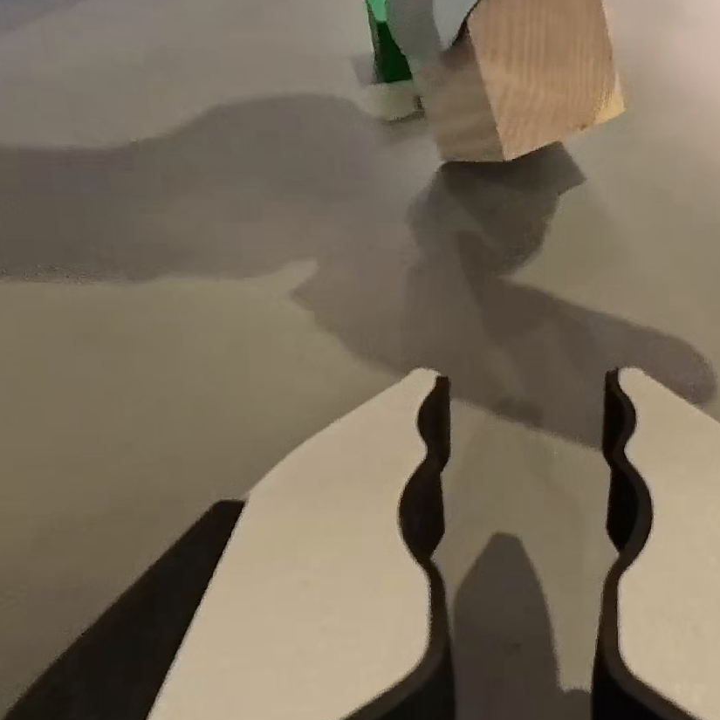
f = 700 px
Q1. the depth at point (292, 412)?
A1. Maybe 0.216 m.

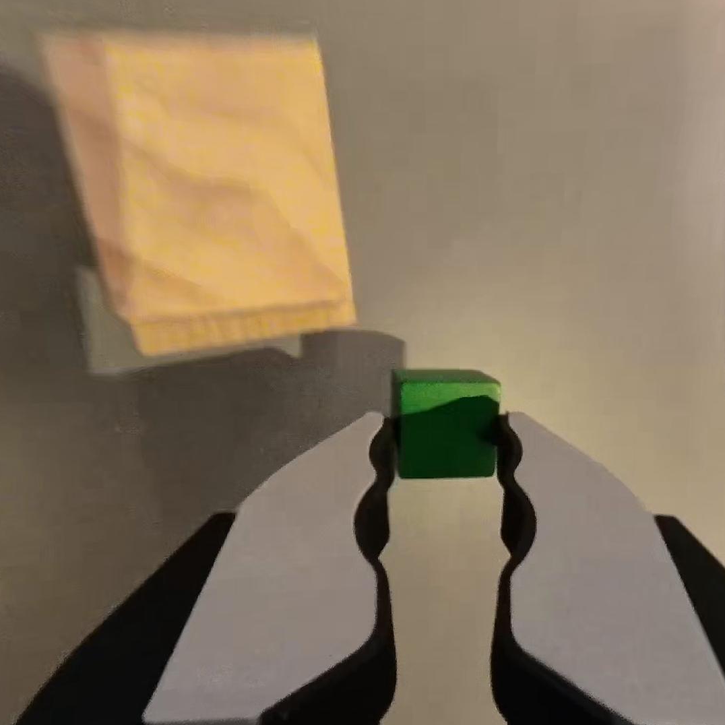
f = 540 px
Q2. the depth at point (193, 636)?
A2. Maybe 0.071 m.

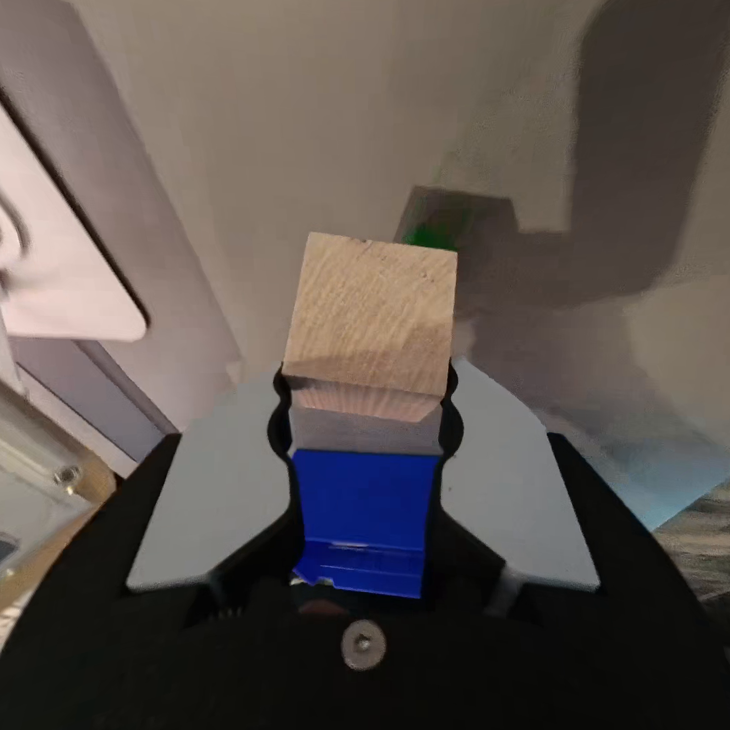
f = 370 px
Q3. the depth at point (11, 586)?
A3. Maybe 0.221 m.

